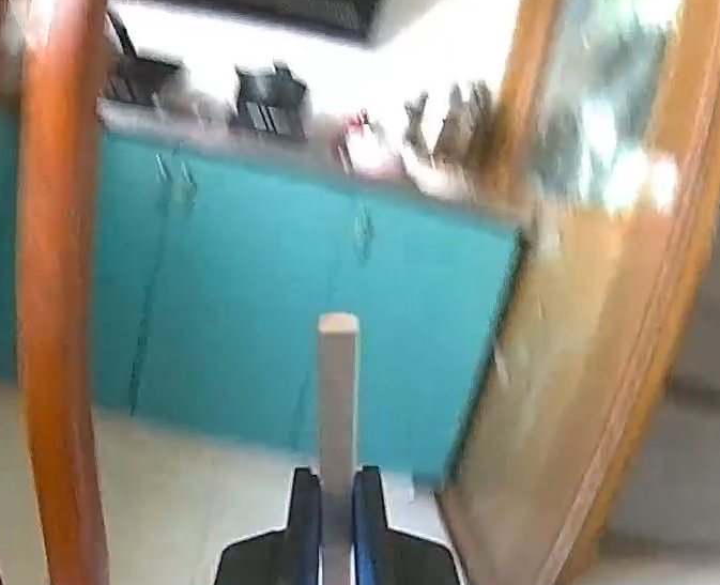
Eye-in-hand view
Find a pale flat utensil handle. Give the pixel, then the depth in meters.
<336, 406>, 0.1 m

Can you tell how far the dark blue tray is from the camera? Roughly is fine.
no dark blue tray visible

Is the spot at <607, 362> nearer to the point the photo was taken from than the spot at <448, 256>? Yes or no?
yes

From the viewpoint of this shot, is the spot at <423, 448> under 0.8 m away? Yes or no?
no

